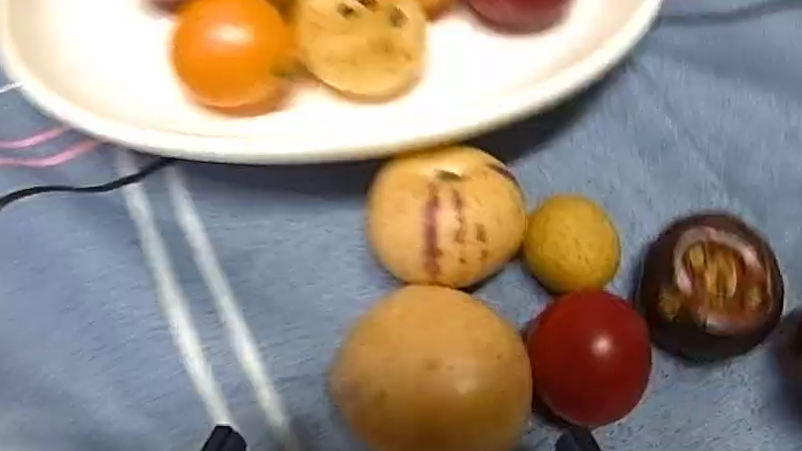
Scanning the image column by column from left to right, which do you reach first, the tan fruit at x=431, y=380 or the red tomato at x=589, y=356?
the tan fruit
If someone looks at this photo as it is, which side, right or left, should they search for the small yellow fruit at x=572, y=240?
right
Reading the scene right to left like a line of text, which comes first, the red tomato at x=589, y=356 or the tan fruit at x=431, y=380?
the red tomato
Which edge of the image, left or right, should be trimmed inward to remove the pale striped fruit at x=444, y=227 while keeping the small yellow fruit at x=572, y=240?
left
